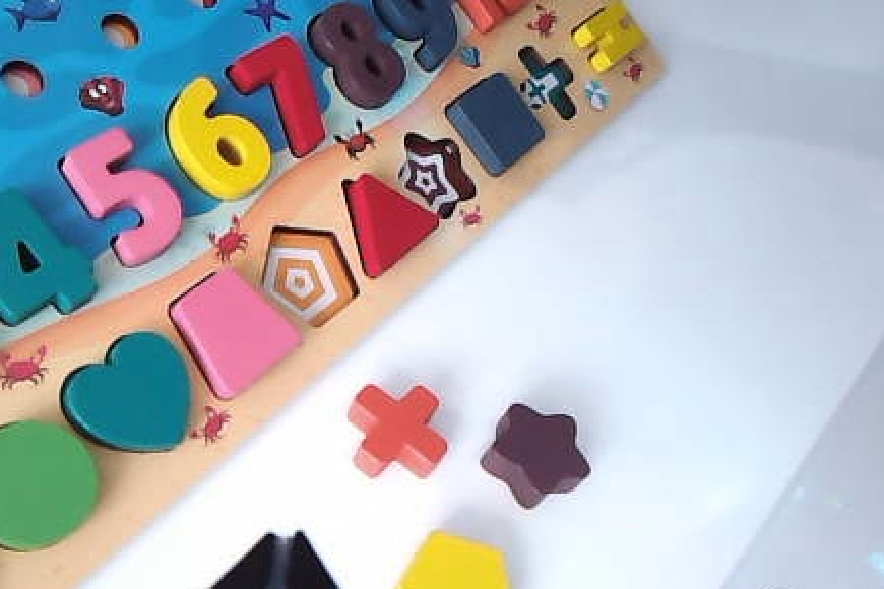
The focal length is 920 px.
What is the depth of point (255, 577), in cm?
10.3
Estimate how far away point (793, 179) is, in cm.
41.9
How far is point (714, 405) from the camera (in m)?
0.337
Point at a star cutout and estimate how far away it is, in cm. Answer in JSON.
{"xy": [535, 457], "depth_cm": 29.0}
